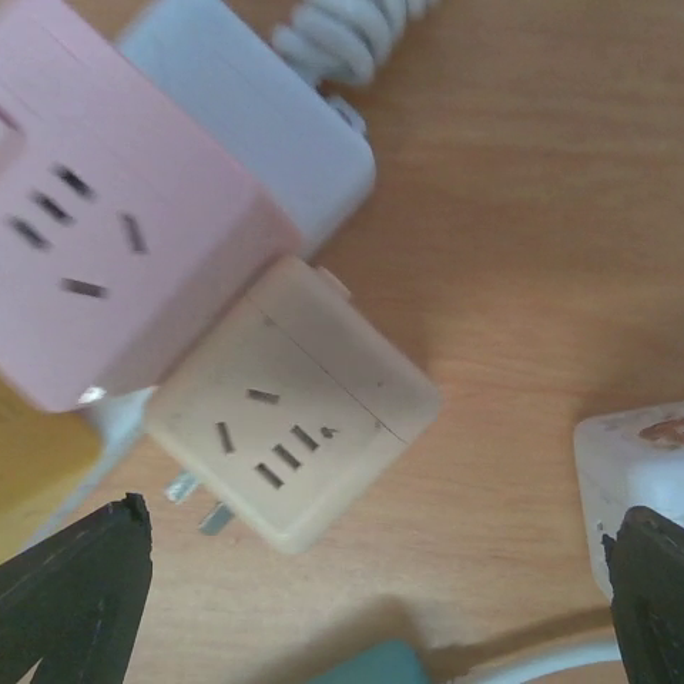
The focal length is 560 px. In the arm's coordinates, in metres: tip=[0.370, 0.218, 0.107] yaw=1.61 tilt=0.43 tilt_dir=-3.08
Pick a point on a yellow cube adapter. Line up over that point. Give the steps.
Yellow cube adapter: at (4, 462)
Going straight down, the gripper lands at: (382, 472)
Offset right in the image ~ -0.083 m
Offset up in the image ~ 0.006 m
Image right, in the arm's axes = (cos(yaw), sin(yaw)) = (cos(1.61), sin(1.61)) = (-0.039, 0.999)
Image up, in the arm's axes = (-sin(yaw), cos(yaw)) = (-0.999, -0.039)
Move = offset right * image right + offset up * image up = -0.083 * (-0.039, 0.999) + 0.006 * (-0.999, -0.039) = (-0.003, -0.083) m
Goal = tip + move = (0.370, 0.218) + (-0.003, -0.083) = (0.367, 0.135) m
Distance to move = sqrt((-0.003)**2 + (-0.083)**2) = 0.083 m
Lined up already (within 0.02 m)? 0.083 >= 0.02, so no
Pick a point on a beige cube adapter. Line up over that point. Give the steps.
Beige cube adapter: at (292, 405)
Going straight down, the gripper lands at: (382, 472)
Offset right in the image ~ -0.021 m
Offset up in the image ~ 0.017 m
Image right, in the arm's axes = (cos(yaw), sin(yaw)) = (cos(1.61), sin(1.61)) = (-0.039, 0.999)
Image up, in the arm's axes = (-sin(yaw), cos(yaw)) = (-0.999, -0.039)
Move = offset right * image right + offset up * image up = -0.021 * (-0.039, 0.999) + 0.017 * (-0.999, -0.039) = (-0.016, -0.022) m
Goal = tip + move = (0.370, 0.218) + (-0.016, -0.022) = (0.354, 0.196) m
Distance to move = sqrt((-0.016)**2 + (-0.022)**2) = 0.027 m
Lined up already (within 0.02 m)? 0.027 >= 0.02, so no
